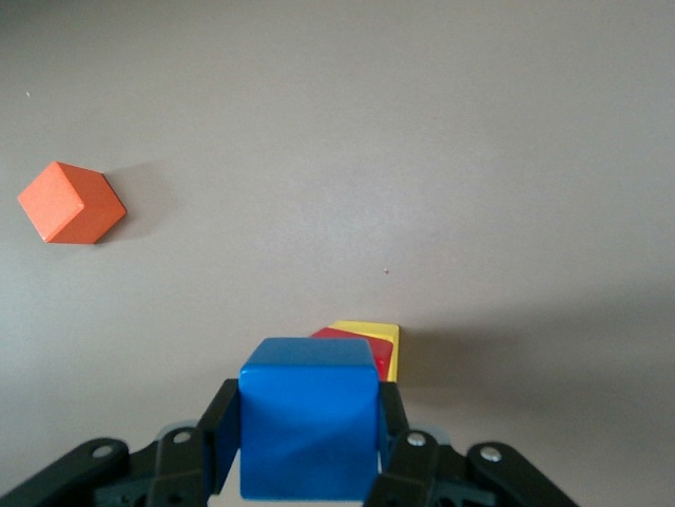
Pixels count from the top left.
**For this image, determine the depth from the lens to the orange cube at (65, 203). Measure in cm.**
33.3 cm

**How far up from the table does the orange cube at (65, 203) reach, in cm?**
4.4 cm

